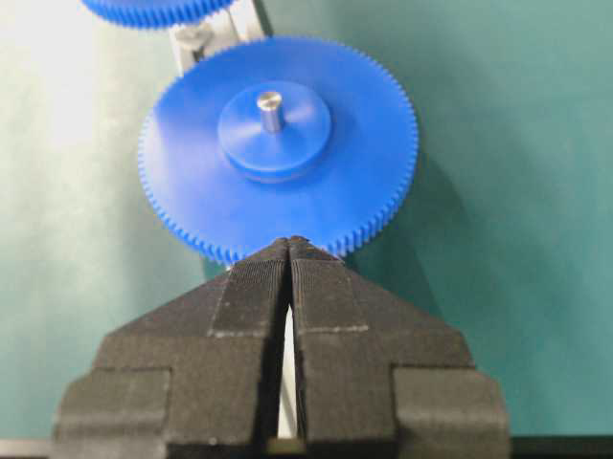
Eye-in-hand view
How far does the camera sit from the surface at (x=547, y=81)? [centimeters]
40.9cm
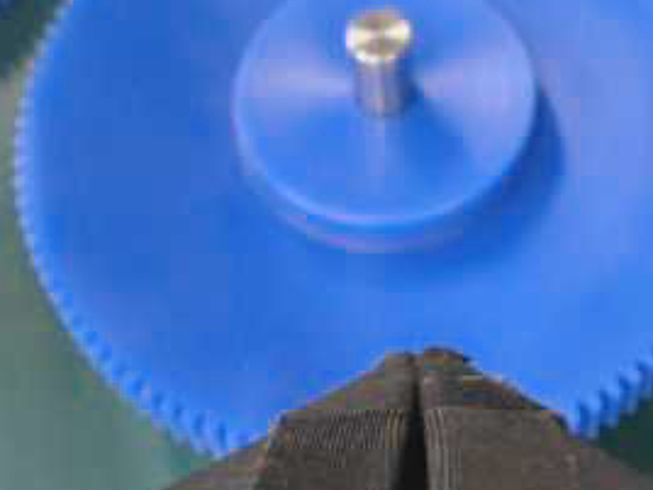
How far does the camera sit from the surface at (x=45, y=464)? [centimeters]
35.9cm
